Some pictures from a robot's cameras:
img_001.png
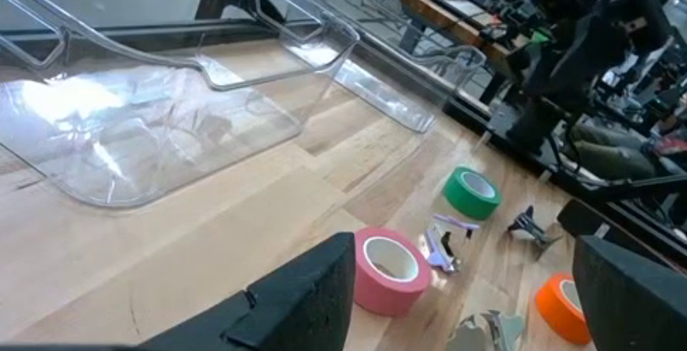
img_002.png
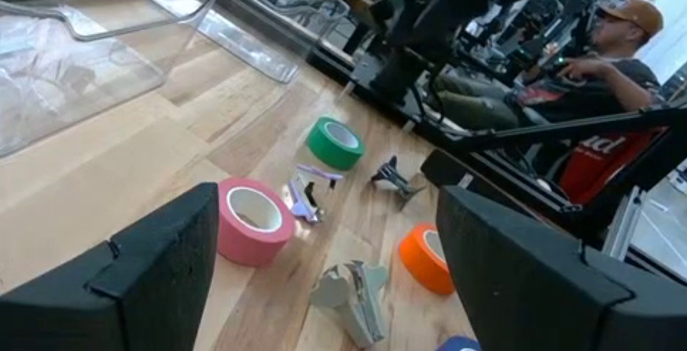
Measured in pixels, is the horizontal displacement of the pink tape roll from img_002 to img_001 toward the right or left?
Right.
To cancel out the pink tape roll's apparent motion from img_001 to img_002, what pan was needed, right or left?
Left.
